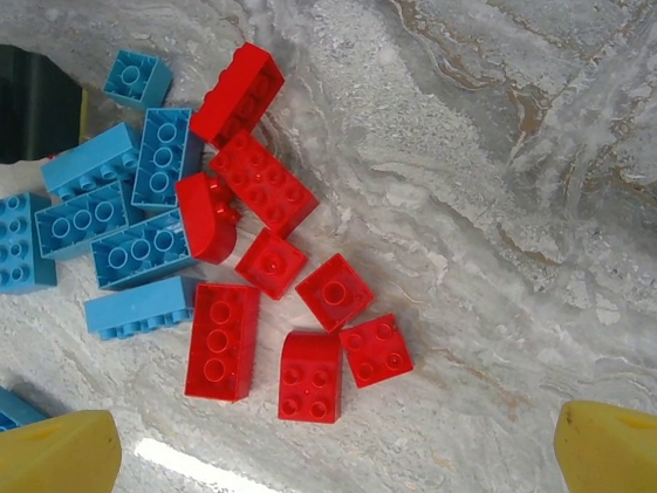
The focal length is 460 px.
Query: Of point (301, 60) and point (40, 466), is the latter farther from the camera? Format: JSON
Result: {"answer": false}
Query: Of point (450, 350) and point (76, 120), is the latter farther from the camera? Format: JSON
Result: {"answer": true}
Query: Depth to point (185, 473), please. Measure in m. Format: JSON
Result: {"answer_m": 0.269}
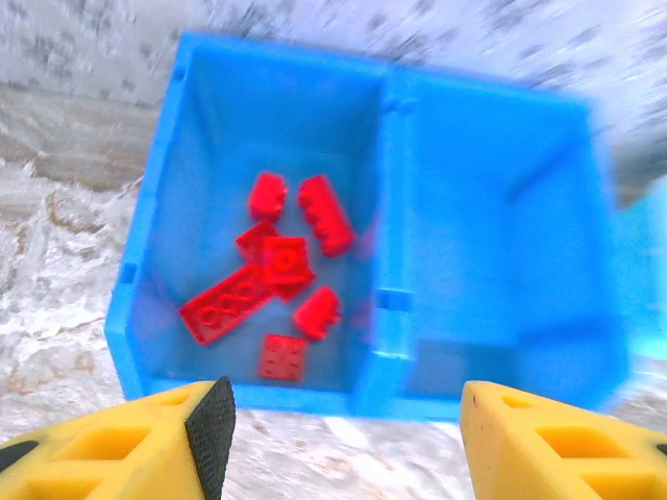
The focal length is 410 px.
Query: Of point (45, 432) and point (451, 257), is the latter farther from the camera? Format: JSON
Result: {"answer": true}
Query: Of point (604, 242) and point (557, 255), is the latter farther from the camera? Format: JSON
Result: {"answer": true}
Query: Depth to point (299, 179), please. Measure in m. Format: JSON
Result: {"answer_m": 0.370}
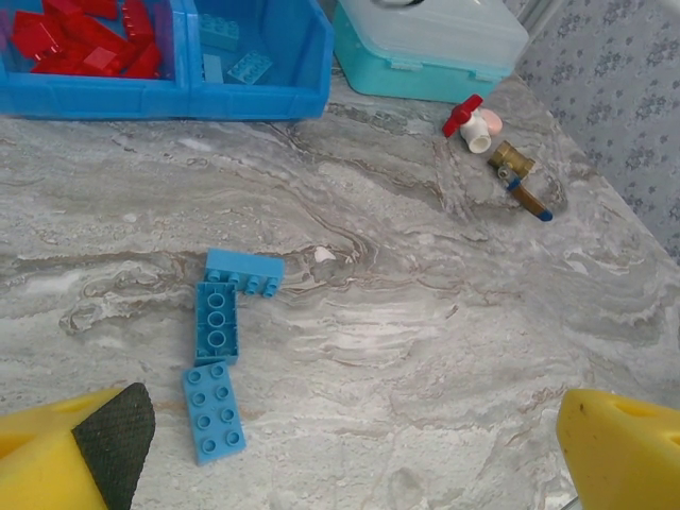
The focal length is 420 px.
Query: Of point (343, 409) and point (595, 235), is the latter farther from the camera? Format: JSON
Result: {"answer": true}
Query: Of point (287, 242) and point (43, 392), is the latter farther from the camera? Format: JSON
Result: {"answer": false}
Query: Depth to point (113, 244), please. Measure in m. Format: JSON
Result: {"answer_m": 0.348}
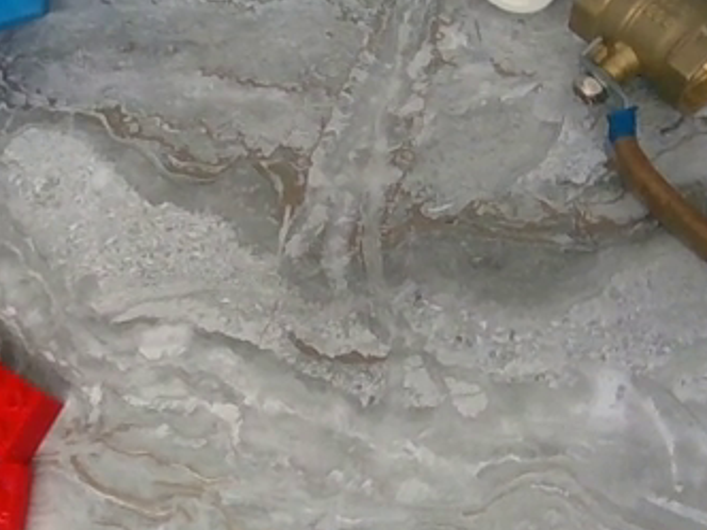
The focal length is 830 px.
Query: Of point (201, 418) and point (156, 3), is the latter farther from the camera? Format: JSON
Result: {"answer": true}
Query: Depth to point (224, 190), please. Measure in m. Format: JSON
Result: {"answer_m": 0.363}
